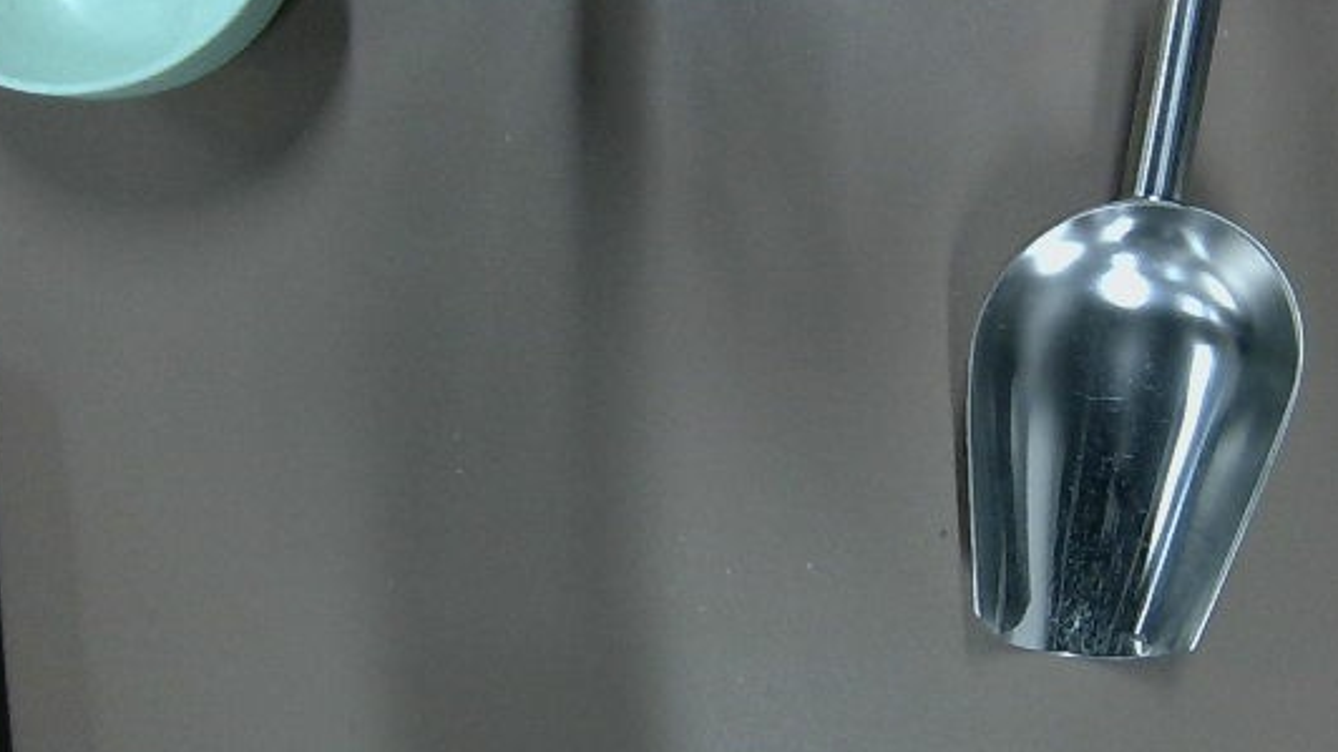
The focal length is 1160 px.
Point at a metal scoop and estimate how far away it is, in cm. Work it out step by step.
Position in the image: (1138, 340)
Opposite edges: (1046, 232), (1298, 332)
Apparent span = √((1298 - 1046)² + (332 - 232)²) = 271 px
Physical span ≈ 7.8 cm
Depth = focal length × physical span / apparent span = 1160 × 7.8 / 271 = 33.4 cm
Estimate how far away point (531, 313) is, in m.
0.39
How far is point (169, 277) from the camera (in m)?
0.39
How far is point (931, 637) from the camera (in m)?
0.38
